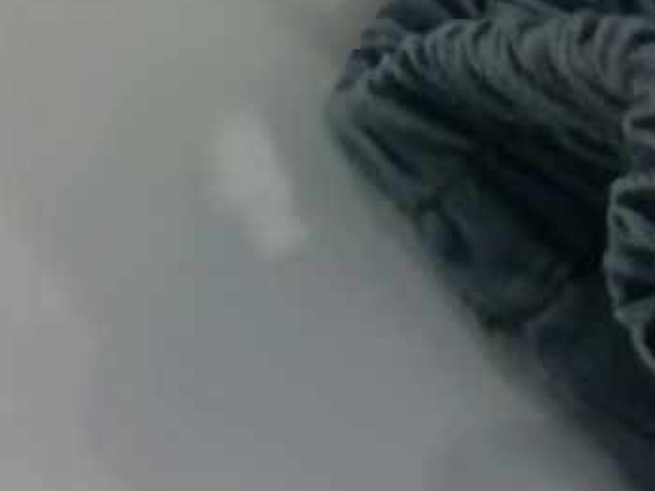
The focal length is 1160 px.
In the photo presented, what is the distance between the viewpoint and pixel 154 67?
0.631 ft

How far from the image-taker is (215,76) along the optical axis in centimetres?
19.6

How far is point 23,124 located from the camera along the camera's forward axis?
0.18 m

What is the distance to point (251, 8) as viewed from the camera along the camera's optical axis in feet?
0.65

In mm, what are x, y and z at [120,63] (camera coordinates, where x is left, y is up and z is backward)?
(34, 30, -190)

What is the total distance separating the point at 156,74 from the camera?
192mm

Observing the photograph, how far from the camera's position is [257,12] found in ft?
0.65

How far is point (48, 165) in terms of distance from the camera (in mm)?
185

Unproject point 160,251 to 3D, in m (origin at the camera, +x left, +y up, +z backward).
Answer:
(0.027, -0.001, -0.191)

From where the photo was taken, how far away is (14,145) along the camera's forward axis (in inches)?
7.21

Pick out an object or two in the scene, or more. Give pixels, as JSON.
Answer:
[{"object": "waistband", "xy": [644, 109]}]
